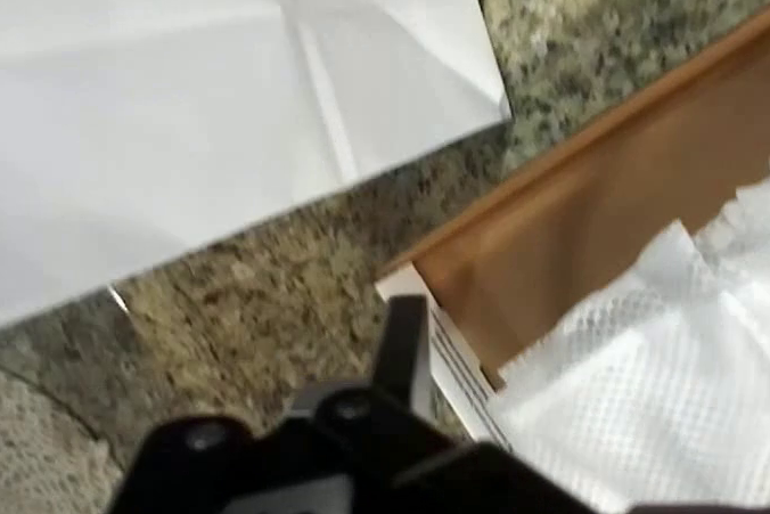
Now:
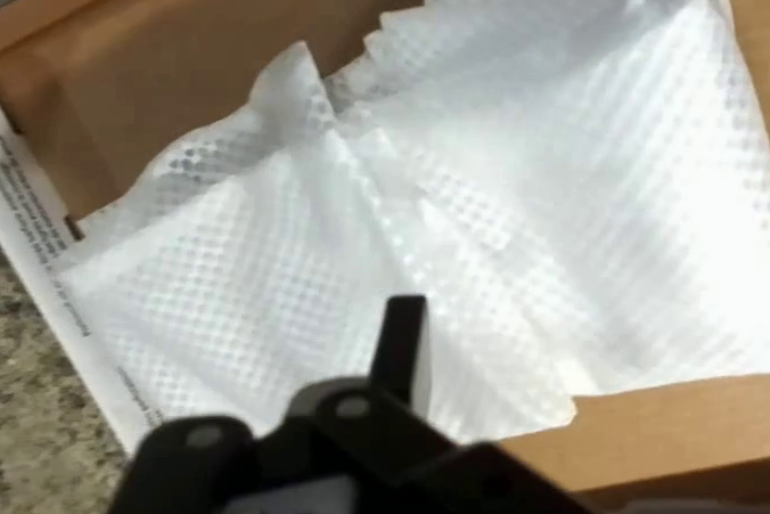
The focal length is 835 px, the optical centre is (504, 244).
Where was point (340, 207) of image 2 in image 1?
[718, 344]
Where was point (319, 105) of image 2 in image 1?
[700, 268]
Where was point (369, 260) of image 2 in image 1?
[758, 385]
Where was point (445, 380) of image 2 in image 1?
out of view
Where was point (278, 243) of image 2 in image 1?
[667, 376]
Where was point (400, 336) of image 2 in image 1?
on the gripper
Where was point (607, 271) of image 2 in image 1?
out of view
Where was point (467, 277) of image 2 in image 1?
out of view
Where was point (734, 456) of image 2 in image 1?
out of view
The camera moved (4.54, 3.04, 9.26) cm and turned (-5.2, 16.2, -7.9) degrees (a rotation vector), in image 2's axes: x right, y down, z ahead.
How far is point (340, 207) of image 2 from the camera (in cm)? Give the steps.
Match in image 1: (718, 344)
Lens distortion: small
Corrected for the turn = (718, 344) rotated by (5.2, -16.2, 7.9) degrees = (467, 277)
Shift in x = 467 - 340 = 127 px
Pixels from centre = 467 - 504 = -37 px
Depth = (focal length × move right - pixels from centre × move ahead) / shift = (835 × 4.54 - (-37) × 9.26) / 127 = (3790.9 - (-342.62)) / 127 = 4133.52 / 127 = 32.5 cm
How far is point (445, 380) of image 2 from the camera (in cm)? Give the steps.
Match in image 1: out of view, so can't triangulate
Estimated depth ≈ 33.8 cm
